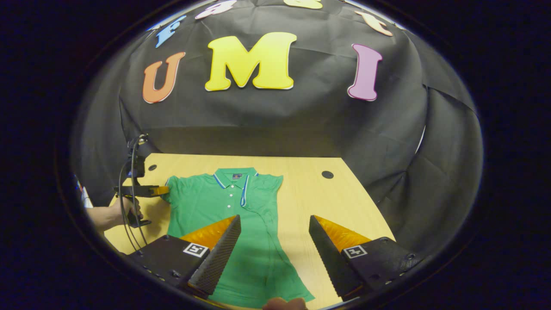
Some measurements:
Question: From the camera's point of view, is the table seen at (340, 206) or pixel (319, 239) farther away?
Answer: I'd go with the table seen at (340, 206).

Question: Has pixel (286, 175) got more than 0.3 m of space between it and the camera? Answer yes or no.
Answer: yes

